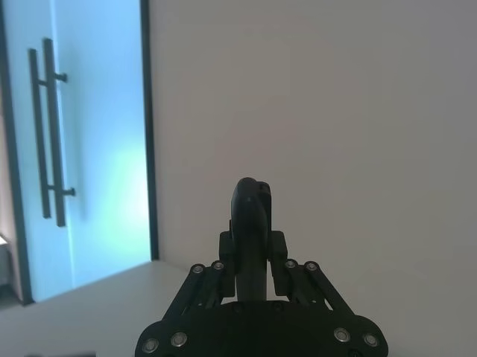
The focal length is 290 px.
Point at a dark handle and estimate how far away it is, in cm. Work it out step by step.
Pixel: (52, 76)
Opposite edges: (51, 40), (64, 225)
Span in pixels = sqrt((64 - 51)^2 + (225 - 40)^2) = 185 px
Real span ≈ 106.3 cm
Distance = focal length * real span / span in pixels = 290 * 106.3 / 185 = 166.6 cm
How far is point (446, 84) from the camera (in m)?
0.410
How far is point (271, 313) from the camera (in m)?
0.112
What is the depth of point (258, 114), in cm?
65.3
